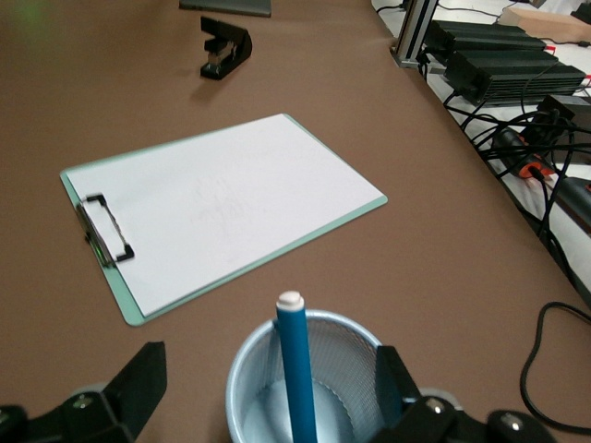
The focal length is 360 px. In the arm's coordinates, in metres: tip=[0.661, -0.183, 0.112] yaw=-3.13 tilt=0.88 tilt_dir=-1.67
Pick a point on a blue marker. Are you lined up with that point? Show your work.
Blue marker: pixel (296, 377)
Going straight down, the gripper lands at: (262, 420)
Offset right in the image ≈ 0.014 m
Offset up in the image ≈ 0.000 m
Image right, in the arm's axes = (cos(yaw), sin(yaw)) = (cos(-3.13), sin(-3.13)) = (-1.000, -0.012)
Image up, in the arm's axes = (-sin(yaw), cos(yaw)) = (0.012, -1.000)
Move = offset right × image right + offset up × image up = 0.014 × (-1.000, -0.012) + 0.000 × (0.012, -1.000) = (-0.014, 0.000) m
Goal = tip + move = (0.661, -0.183) + (-0.014, 0.000) = (0.647, -0.183) m
Length of the move = √((-0.014)² + 0.000²) = 0.014 m
Lined up (within 0.02 m)? 0.014 < 0.02, so yes
